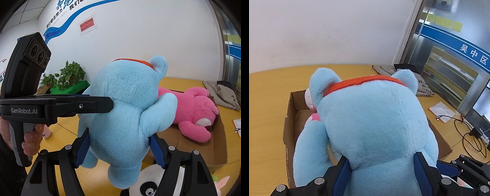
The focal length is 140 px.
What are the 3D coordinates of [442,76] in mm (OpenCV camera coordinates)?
(505, -164, 861)

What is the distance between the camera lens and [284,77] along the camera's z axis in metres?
0.593

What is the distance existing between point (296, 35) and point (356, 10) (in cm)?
37.2

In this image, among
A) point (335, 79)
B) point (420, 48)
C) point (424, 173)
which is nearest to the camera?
point (424, 173)

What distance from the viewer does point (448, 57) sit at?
79.0 cm

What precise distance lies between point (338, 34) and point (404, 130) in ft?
2.655

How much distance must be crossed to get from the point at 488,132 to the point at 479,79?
1.072 ft

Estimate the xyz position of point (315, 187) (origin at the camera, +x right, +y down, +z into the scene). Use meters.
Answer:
(-0.034, 0.052, 0.065)

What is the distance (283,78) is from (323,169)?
661 millimetres

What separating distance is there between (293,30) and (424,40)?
0.906m

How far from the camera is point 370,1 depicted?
27.57 inches

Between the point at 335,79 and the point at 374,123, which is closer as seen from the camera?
the point at 374,123

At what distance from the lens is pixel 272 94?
468 mm

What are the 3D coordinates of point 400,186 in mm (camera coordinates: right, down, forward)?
(23, 69, 89)

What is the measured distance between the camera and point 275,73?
61.2 centimetres

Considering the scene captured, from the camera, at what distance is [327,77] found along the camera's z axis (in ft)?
0.406

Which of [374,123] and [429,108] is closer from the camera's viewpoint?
[374,123]

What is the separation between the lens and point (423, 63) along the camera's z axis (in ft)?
3.248

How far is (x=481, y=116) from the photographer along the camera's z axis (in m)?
0.619

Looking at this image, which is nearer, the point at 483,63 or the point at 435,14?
the point at 483,63

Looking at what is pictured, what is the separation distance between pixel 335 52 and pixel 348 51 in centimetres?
8.5

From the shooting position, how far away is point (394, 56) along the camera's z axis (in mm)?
1052

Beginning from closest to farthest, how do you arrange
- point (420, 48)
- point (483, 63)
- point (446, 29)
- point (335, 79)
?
point (335, 79) < point (483, 63) < point (446, 29) < point (420, 48)
